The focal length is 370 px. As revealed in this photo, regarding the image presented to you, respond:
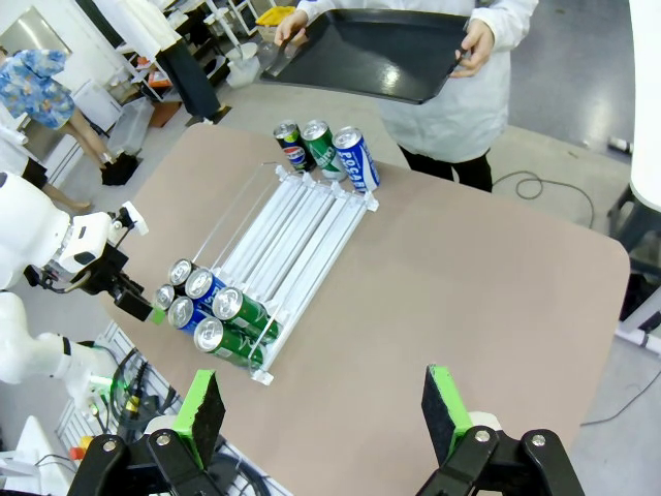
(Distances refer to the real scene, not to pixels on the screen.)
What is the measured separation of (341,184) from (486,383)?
46.0 cm

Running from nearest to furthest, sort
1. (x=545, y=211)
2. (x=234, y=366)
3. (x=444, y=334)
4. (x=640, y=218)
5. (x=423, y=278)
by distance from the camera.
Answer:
(x=444, y=334), (x=423, y=278), (x=234, y=366), (x=640, y=218), (x=545, y=211)

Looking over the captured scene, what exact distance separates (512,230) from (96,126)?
383.2cm

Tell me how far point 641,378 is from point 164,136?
3378 mm

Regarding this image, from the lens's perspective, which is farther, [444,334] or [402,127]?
[402,127]

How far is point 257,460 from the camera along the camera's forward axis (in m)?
0.547

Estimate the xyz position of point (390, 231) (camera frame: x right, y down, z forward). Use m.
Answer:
(0.103, -0.047, 0.652)

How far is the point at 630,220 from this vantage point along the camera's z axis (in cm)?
101.1

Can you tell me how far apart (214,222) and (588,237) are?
0.757m

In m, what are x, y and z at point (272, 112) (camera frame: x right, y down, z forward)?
(-0.409, -1.002, 2.422)

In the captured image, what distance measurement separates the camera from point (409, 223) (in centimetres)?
64.8

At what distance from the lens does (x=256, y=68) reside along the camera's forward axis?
2.699 m

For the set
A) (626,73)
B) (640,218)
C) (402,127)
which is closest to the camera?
(402,127)

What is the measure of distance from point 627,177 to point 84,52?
15.226ft

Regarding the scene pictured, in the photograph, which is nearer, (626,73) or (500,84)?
(500,84)

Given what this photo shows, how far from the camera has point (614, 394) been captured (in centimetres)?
107.2

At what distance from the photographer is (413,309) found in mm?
576

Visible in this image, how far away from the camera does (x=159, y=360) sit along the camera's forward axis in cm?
70.9

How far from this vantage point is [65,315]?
2.304 meters

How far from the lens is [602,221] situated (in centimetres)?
135.3

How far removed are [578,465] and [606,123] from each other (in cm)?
166.5

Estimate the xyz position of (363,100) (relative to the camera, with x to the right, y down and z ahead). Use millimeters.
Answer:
(189, -964, 2158)

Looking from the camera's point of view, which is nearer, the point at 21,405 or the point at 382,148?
the point at 382,148
